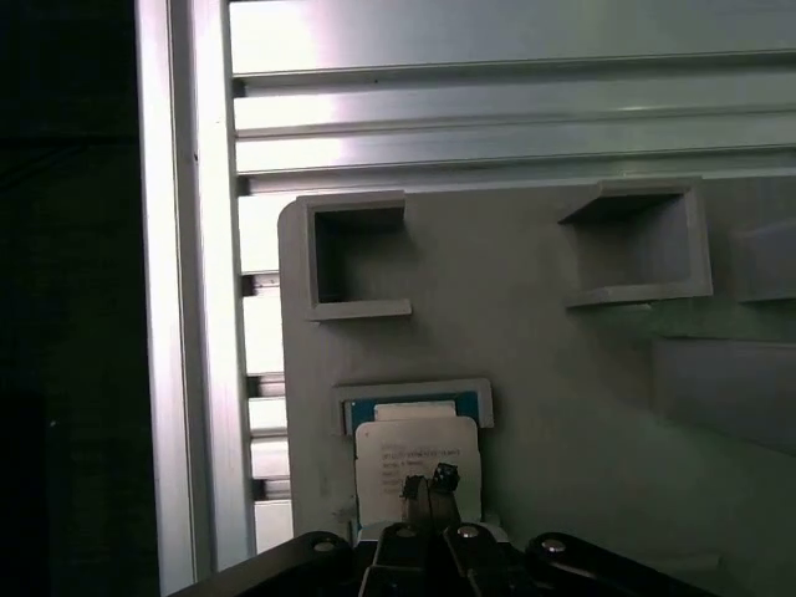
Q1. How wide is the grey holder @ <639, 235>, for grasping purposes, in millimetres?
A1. 47 mm.

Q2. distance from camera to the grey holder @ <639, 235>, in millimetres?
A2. 181 mm.

